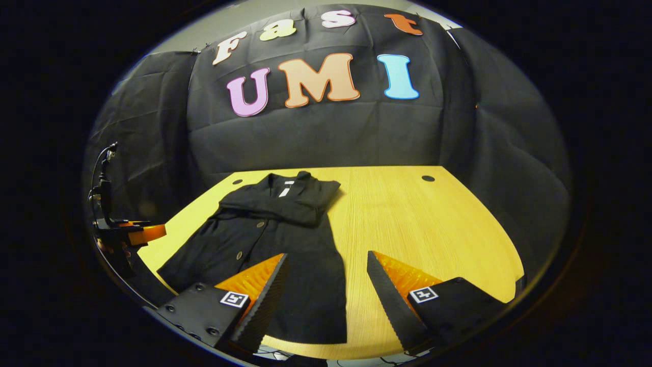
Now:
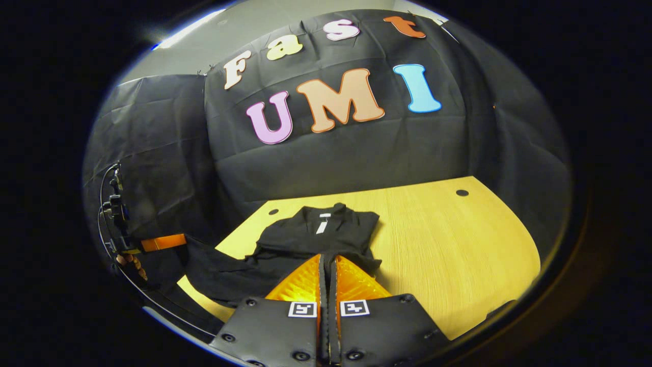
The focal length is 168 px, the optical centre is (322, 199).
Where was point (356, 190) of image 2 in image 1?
[322, 166]
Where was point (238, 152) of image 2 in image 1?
[212, 123]
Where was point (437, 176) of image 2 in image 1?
[405, 161]
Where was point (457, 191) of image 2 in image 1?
[423, 176]
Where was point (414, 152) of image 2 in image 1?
[384, 135]
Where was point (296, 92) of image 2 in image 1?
[277, 69]
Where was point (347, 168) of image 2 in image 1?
[314, 145]
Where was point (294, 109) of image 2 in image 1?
[272, 85]
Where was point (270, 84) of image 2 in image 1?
[255, 61]
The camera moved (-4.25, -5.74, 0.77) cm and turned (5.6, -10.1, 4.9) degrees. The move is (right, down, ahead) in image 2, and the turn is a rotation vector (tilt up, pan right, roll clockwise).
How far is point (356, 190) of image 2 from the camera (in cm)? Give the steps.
In image 1: (322, 166)
Lens distortion: small
Corrected for the turn = (322, 166) rotated by (-5.6, 10.1, -4.9) degrees = (350, 181)
Shift in y = 181 − 190 = -9 px, too small to triangulate
Depth by eye ≈ 83.7 cm
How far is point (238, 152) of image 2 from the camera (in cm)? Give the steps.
In image 1: (212, 123)
Lens distortion: too large to triangulate
Depth by eye ≈ 91.0 cm
